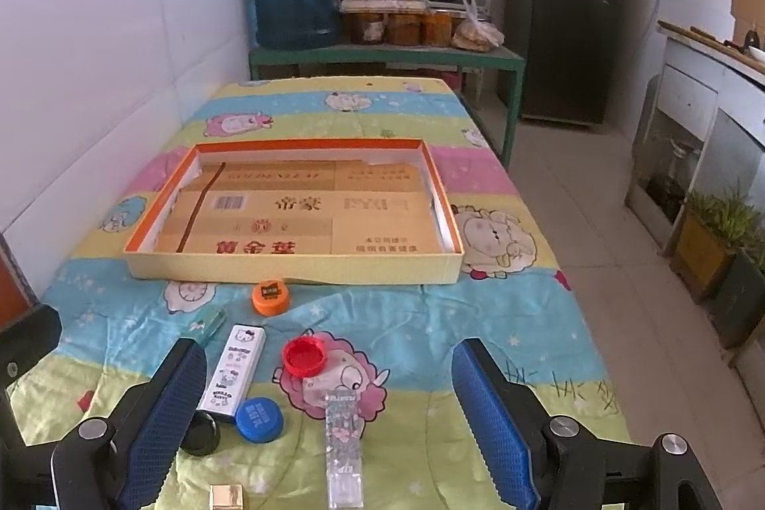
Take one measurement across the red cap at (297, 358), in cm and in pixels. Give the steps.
True size ≈ 3.1 cm
Edges: (283, 364), (324, 349)
Size in the image = √((324 - 283)² + (364 - 349)²) = 44 px
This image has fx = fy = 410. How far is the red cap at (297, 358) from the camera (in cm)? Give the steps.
Distance from the camera = focal length × true size / size in the image = 410 × 3.1 / 44 = 28.9 cm
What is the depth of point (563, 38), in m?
1.696
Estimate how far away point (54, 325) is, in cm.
13.2
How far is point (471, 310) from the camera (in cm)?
31.7
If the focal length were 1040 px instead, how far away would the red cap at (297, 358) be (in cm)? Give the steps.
Distance from the camera = focal length × true size / size in the image = 1040 × 3.1 / 44 = 73.3 cm
